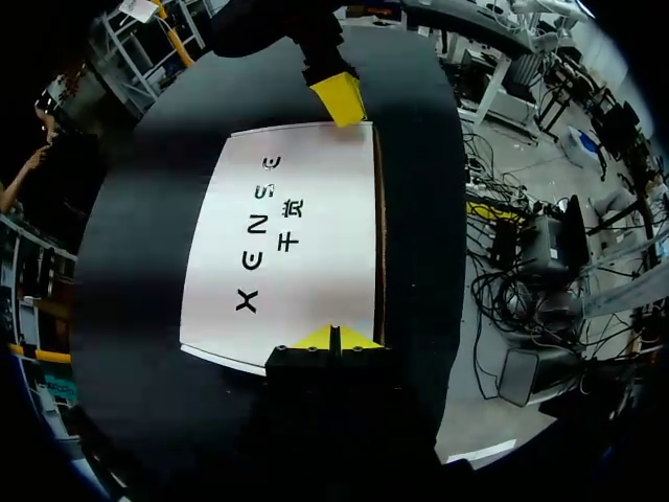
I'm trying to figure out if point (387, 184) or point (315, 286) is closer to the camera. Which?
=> point (315, 286)
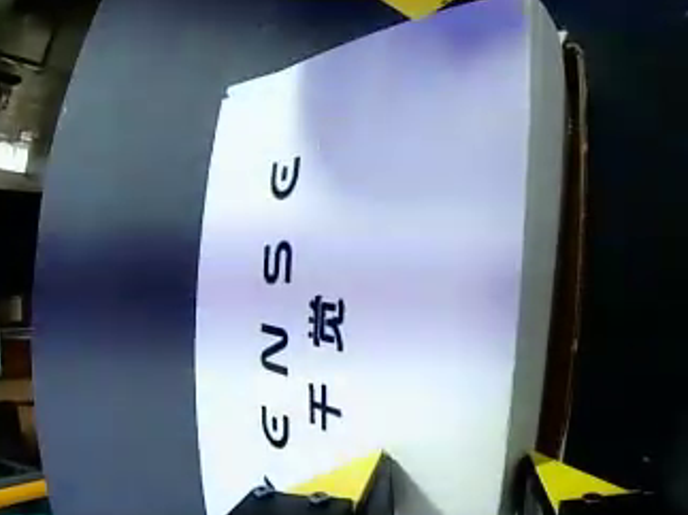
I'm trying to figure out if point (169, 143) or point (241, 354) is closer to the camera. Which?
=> point (241, 354)
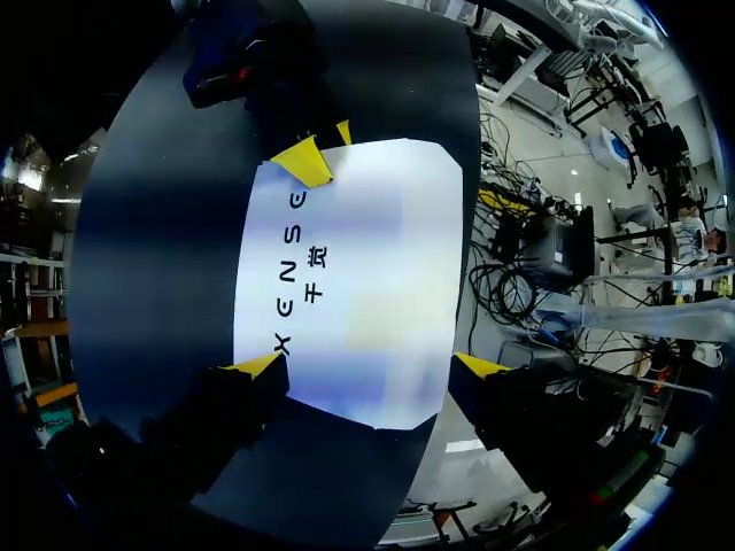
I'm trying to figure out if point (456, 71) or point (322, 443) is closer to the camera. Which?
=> point (322, 443)
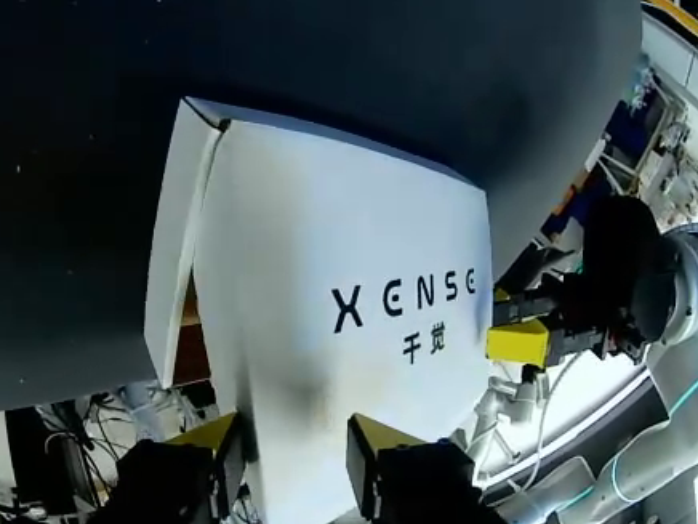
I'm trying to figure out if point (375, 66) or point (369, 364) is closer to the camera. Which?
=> point (369, 364)
